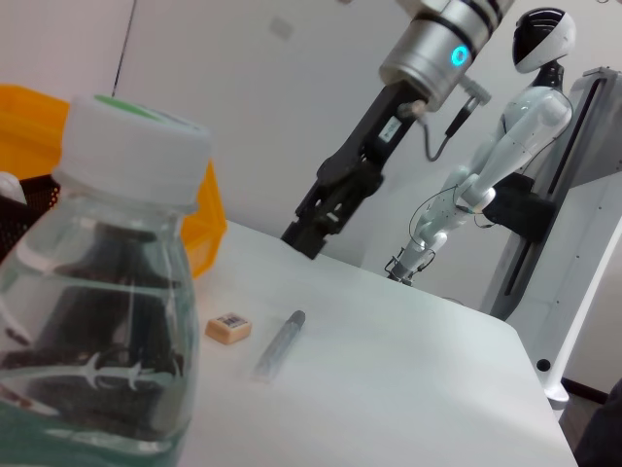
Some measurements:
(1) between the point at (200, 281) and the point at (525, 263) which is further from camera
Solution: The point at (525, 263) is farther.
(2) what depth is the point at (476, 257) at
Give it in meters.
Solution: Its depth is about 2.37 meters.
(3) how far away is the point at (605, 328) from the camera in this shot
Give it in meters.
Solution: Estimated at 2.83 meters.
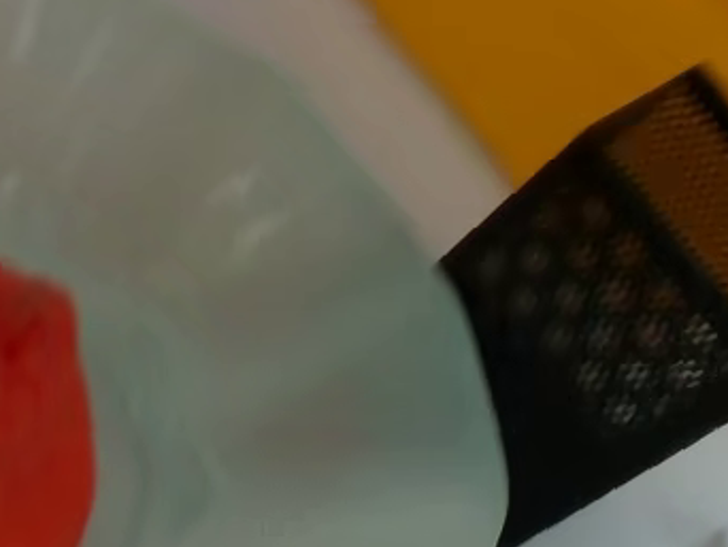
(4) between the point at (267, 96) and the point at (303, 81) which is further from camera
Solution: The point at (303, 81) is farther.
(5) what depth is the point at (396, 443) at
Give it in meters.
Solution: Its depth is about 0.30 meters.
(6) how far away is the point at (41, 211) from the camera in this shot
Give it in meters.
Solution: Estimated at 0.33 meters.
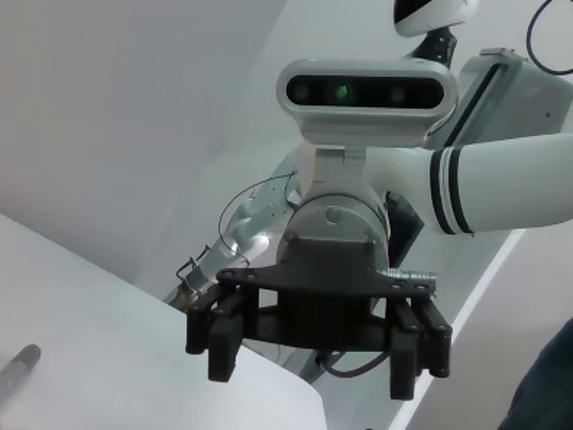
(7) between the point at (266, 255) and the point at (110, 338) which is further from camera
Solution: The point at (266, 255) is farther.
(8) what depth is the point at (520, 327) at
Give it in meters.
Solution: Its depth is about 3.11 meters.
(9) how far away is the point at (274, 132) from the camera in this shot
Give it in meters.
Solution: Estimated at 2.63 meters.
